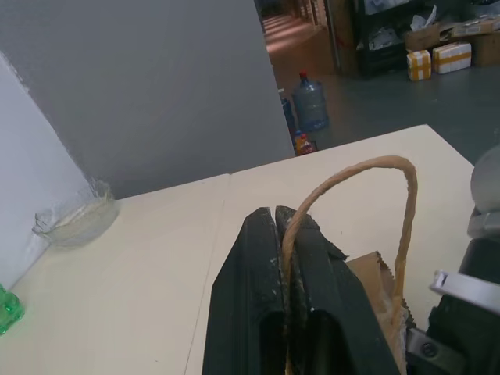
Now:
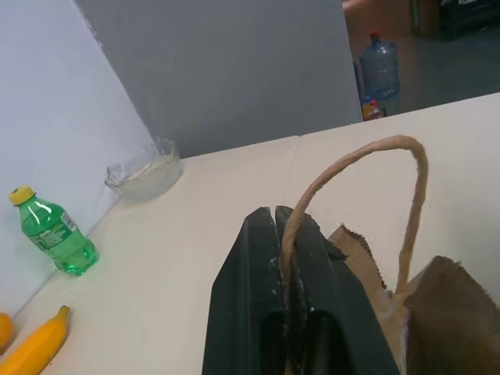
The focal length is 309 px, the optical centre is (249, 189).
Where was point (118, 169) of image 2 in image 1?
[48, 214]
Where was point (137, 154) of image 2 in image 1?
[70, 197]
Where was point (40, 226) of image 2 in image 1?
out of view
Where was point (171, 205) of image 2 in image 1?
[106, 248]
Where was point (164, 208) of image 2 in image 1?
[98, 252]
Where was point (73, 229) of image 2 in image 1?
out of view
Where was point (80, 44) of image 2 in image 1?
[3, 88]
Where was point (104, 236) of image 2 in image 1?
[31, 287]
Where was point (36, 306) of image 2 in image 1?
out of view
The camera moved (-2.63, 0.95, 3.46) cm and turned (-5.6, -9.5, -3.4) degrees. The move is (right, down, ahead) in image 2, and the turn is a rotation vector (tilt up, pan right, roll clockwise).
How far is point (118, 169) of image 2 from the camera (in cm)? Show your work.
Match in image 1: (48, 214)
Lens distortion: small
Without the rotation = (48, 214) rotated by (5.6, 9.5, 3.4) degrees = (114, 173)
Disparity in x = 114 - 118 = -4 px, too small to triangulate
Estimated depth ~ 69.7 cm
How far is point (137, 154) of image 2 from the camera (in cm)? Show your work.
Match in image 1: (70, 197)
Lens distortion: small
Without the rotation = (70, 197) rotated by (5.6, 9.5, 3.4) degrees = (133, 159)
Disparity in y = 159 - 154 = 5 px, too small to triangulate
Estimated depth ~ 74.9 cm
